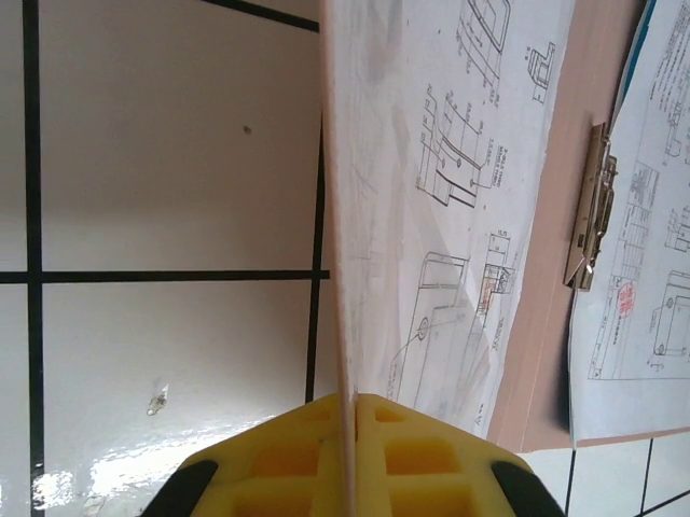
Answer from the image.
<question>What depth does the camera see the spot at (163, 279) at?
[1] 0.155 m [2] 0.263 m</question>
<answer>[1]</answer>
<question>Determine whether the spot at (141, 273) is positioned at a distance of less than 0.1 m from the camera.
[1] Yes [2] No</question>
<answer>[2]</answer>
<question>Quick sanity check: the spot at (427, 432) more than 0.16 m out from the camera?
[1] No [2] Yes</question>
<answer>[1]</answer>
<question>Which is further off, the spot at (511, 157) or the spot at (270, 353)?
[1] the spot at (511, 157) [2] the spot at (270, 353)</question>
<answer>[1]</answer>
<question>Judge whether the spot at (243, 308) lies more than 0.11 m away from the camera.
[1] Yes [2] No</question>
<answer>[1]</answer>
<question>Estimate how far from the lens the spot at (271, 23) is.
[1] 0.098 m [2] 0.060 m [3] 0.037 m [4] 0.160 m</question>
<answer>[4]</answer>
